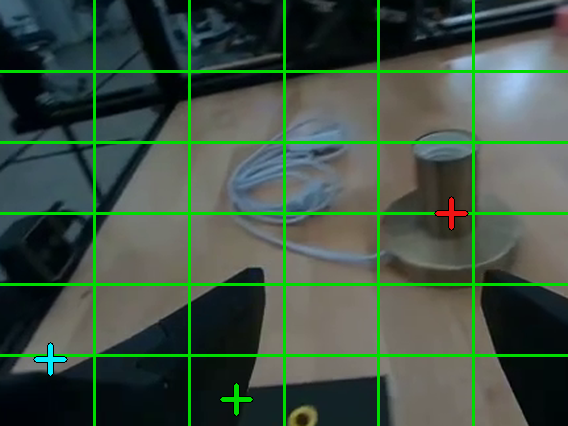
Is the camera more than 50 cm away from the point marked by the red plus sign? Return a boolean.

False

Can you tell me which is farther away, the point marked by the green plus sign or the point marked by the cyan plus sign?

The point marked by the cyan plus sign.

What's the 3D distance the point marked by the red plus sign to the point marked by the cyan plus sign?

28.4 cm.

